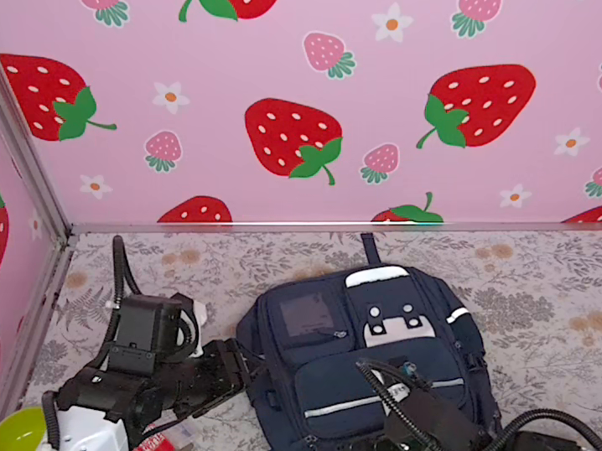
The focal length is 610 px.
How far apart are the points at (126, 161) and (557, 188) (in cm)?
84.0
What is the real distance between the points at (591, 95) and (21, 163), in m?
1.022
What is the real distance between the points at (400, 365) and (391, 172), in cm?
60.2
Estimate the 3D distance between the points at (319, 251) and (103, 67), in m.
0.503
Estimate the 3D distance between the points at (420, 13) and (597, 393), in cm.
67.3
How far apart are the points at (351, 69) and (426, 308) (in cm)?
42.0
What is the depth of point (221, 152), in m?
1.147
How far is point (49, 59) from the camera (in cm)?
98.6
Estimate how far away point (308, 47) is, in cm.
99.1
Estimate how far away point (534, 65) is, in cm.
102.3
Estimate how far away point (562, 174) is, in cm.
118.3
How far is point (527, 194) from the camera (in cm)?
123.5
